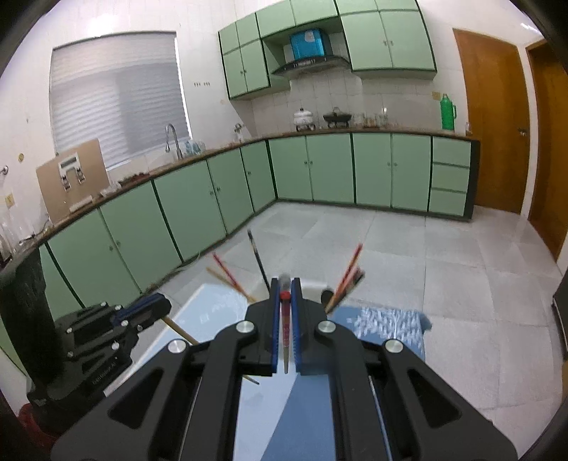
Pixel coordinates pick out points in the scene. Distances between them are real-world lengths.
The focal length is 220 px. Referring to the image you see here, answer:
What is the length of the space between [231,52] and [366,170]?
2.107 meters

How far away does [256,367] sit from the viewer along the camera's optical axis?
0.063m

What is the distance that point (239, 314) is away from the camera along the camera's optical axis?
1.581 feet

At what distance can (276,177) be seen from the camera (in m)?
2.403

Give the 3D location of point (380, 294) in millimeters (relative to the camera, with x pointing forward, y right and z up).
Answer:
(1089, 526, -346)

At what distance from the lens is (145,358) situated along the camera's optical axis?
1.193 ft

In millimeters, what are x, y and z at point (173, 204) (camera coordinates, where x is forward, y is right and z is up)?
(1425, -810, 198)

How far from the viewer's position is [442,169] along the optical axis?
4.671ft

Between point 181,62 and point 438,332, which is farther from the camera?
point 181,62

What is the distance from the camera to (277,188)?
2.465m

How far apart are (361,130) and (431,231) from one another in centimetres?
104.0

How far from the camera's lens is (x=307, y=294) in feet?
1.218

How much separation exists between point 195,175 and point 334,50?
6.644 ft

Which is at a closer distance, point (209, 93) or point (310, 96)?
point (209, 93)

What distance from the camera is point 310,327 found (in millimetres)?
81

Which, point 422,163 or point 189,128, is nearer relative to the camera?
point 422,163

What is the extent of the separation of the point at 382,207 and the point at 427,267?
2.908 ft

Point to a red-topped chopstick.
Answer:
[285,333]
